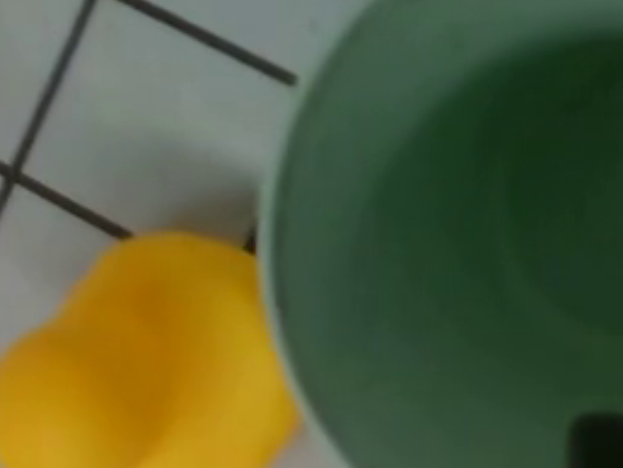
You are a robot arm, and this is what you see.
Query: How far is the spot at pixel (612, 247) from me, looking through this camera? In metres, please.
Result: 0.236
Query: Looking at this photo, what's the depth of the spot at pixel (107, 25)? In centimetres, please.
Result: 25.9
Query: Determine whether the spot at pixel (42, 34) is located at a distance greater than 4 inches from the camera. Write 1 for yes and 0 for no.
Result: 1
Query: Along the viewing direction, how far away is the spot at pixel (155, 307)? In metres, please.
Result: 0.253
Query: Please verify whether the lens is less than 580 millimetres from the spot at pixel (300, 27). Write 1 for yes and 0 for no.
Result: 1
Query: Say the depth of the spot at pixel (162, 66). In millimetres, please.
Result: 255
